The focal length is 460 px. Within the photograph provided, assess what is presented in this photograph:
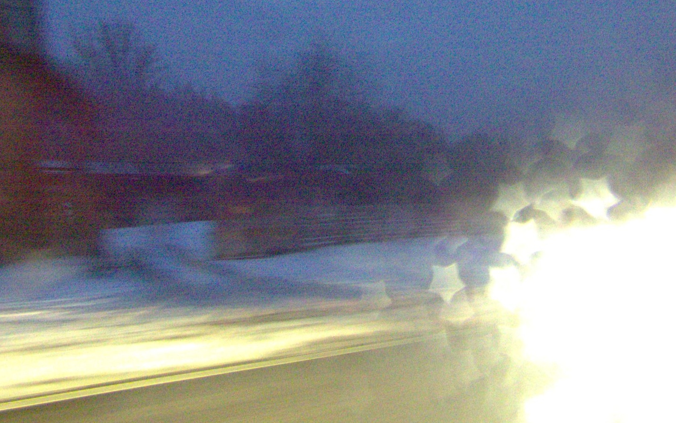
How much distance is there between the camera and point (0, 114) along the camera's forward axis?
429 inches

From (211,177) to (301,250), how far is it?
41826 millimetres

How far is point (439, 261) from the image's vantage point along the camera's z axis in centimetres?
1057

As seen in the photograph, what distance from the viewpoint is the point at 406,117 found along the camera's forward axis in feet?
140

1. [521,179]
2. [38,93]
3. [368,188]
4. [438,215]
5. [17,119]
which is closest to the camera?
[17,119]

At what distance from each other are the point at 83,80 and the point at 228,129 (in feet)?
46.8

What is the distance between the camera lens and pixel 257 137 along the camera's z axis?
1108 inches

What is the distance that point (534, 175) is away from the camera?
83.0 feet

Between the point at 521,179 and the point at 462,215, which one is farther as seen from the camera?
the point at 521,179

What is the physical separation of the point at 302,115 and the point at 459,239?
12.9 m

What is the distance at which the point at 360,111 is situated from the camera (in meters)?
25.1

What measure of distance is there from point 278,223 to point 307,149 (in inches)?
470

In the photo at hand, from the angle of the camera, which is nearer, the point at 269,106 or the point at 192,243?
the point at 192,243

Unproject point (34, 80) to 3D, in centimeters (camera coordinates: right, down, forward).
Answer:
(-817, -341, 1305)

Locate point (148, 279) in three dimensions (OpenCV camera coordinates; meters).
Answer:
(-4.03, 1.39, 10.18)

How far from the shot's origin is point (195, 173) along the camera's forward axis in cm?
5239

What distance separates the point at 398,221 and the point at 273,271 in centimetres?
920

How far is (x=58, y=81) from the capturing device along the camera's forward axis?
1121 cm

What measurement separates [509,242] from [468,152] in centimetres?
1356

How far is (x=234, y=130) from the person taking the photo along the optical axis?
24455 mm

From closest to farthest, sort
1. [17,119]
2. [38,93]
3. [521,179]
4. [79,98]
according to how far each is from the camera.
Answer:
[79,98]
[17,119]
[38,93]
[521,179]

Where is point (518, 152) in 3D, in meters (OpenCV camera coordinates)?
(10.26, -3.18, 25.54)

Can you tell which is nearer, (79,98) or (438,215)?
(79,98)
